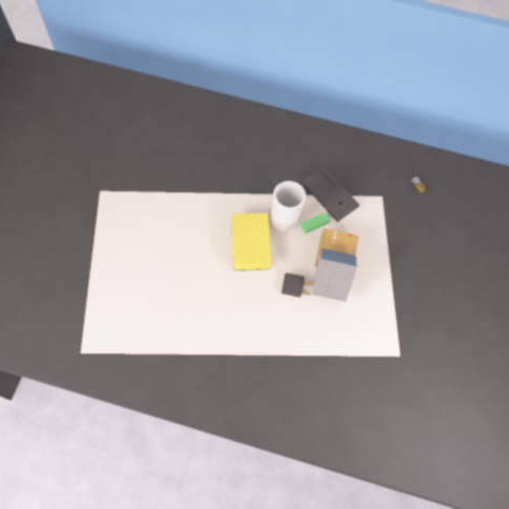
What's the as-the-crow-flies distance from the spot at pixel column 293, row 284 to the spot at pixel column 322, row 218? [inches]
6.3
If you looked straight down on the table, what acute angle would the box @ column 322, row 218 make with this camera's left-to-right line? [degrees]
27
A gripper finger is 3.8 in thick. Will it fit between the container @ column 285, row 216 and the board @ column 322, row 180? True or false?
false
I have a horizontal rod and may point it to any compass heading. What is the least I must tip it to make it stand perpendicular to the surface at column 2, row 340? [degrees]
90
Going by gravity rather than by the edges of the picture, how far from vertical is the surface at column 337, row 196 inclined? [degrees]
88
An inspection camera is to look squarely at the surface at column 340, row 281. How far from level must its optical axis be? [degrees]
39
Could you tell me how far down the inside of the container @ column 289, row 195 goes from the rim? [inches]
4.0
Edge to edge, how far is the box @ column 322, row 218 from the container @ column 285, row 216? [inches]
0.3
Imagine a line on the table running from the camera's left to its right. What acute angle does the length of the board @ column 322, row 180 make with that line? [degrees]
52
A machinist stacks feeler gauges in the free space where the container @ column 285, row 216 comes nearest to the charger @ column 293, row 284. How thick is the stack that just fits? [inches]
3.7
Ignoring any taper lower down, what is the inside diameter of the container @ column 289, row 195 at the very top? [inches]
2.1
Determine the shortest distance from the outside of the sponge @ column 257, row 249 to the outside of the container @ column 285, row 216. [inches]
0.3
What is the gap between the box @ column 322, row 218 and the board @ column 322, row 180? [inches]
0.5
